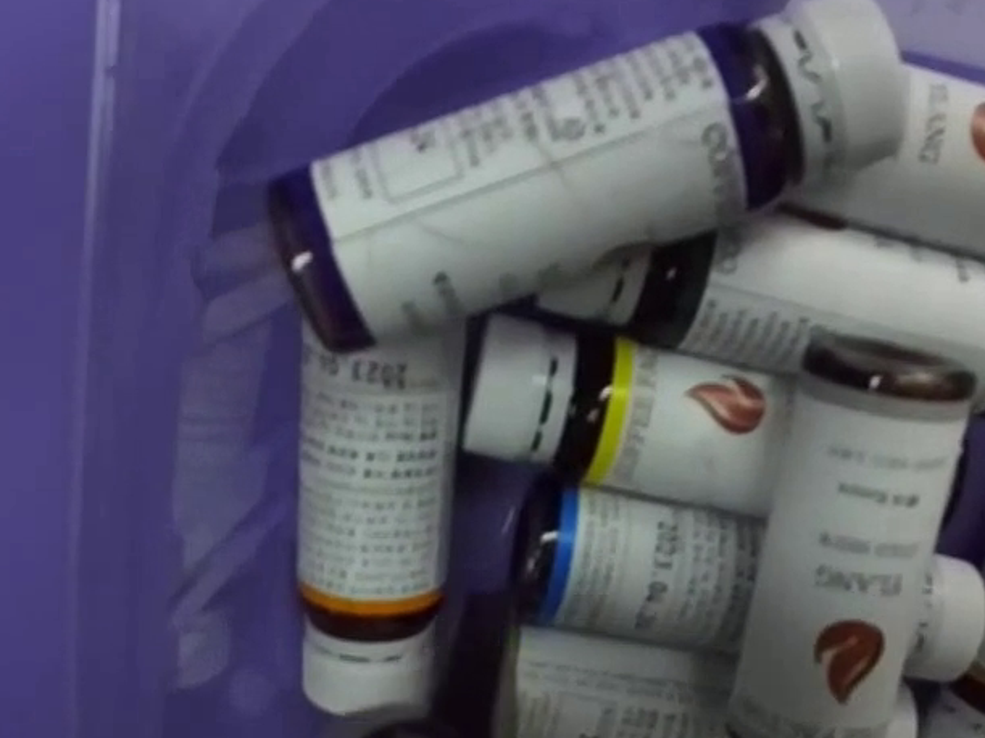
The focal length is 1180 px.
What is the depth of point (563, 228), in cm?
14.3
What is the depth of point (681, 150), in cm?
14.2
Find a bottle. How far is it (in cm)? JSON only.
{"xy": [627, 155], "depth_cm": 14.1}
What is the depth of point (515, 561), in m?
0.19
